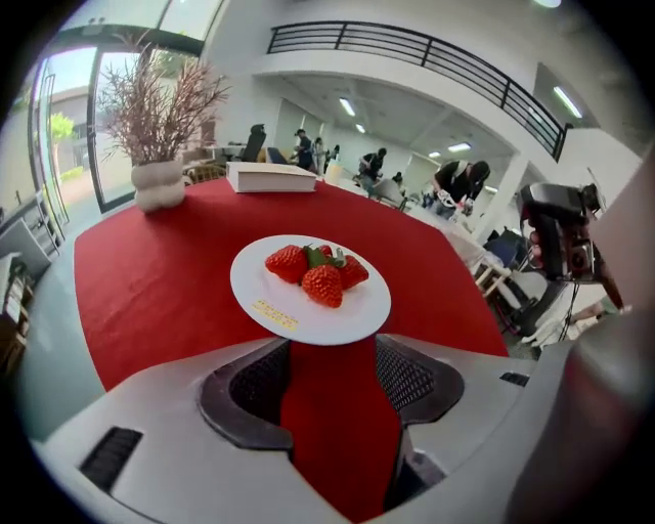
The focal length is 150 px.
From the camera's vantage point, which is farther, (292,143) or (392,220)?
(292,143)

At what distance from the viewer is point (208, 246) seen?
0.515 feet

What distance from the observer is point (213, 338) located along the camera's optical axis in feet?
0.292

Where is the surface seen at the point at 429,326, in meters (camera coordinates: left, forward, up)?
(-0.109, 0.149, -0.074)

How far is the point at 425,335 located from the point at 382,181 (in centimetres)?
228.9

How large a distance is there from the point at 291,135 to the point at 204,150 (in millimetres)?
3201

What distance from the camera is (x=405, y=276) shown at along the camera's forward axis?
0.214 meters

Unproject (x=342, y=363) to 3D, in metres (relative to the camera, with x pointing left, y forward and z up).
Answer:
(-0.008, 0.107, -0.080)

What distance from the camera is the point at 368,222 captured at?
1.144 ft

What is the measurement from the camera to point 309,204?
1.128 ft

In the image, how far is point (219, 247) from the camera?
0.162 metres

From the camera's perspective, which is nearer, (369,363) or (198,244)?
(369,363)

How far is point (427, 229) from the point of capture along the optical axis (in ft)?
1.506

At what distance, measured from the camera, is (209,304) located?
0.107 meters

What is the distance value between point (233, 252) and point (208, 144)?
3.086 metres

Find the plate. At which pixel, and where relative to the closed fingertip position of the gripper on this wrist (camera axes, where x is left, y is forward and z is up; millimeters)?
(306, 313), offset (29, 15, 9)

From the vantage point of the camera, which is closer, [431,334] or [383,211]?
[431,334]
